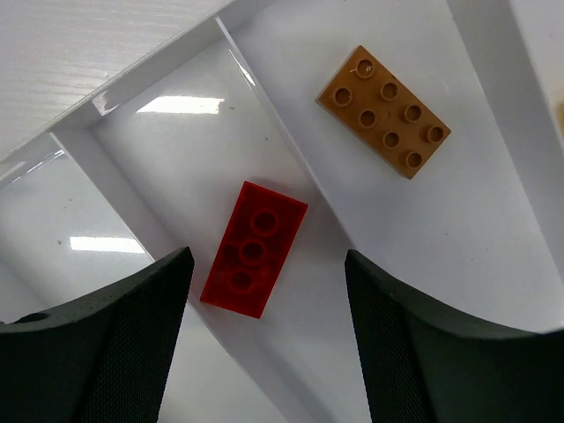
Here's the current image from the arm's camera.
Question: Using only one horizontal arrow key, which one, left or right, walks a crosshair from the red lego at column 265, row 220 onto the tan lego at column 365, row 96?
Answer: Right

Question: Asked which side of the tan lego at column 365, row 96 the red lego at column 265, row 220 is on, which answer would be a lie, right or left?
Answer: Right

